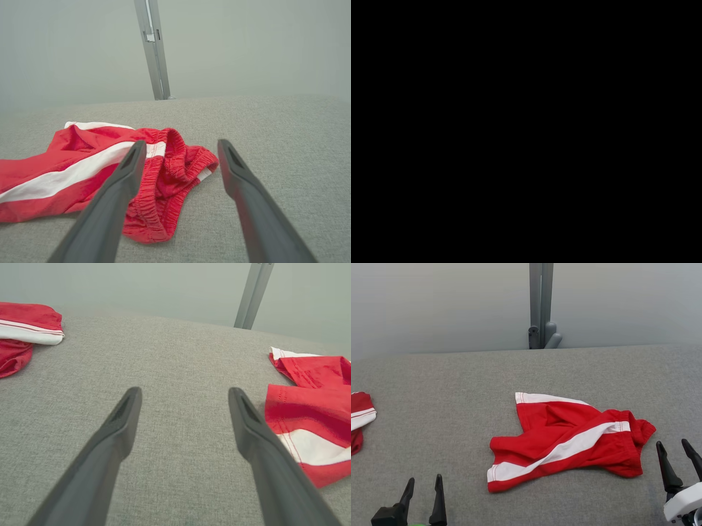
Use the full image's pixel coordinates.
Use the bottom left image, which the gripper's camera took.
If you measured from the camera, would the spot at pixel column 310, row 402 or the spot at pixel column 113, row 434 be closer?
Answer: The spot at pixel column 113, row 434
Compute the depth of the spot at pixel column 209, row 498 in camera coordinates.
Answer: ~0.177 meters
Tell me which of the spot at pixel column 143, row 455 and the spot at pixel column 206, row 419 is more distant from the lens.
Answer: The spot at pixel column 206, row 419
